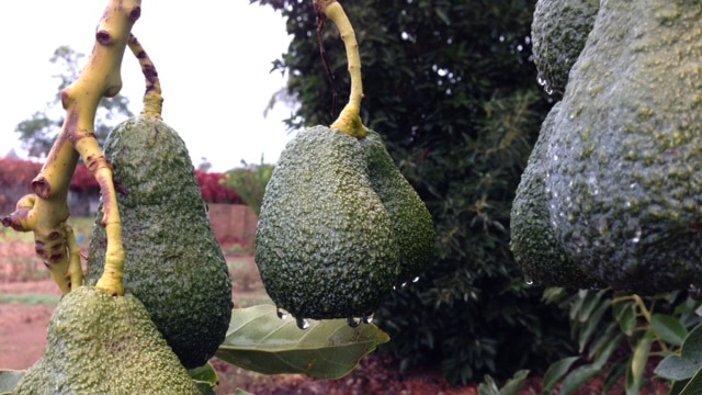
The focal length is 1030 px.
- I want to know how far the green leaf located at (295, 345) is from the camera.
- about 56.5 centimeters
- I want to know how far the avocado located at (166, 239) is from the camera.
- about 46.3 centimeters
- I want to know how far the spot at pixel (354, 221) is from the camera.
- about 47.2 centimeters
